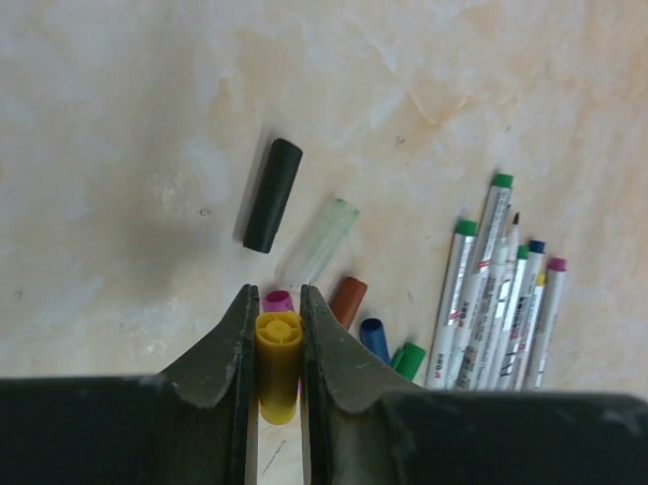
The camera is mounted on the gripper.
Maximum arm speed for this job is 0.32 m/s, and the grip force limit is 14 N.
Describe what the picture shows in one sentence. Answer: A dark gripper holds a yellow cap-like piece above a mottled beige surface, where several coloured cap-like pieces and a bunch of white markers with coloured ends are lying.
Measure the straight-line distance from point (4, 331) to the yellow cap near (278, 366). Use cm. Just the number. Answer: 8.6
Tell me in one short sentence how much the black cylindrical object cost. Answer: I can't tell its price from the photo.
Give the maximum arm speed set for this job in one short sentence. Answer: The maximum arm speed is 0.32 m/s.
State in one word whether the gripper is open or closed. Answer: Closed
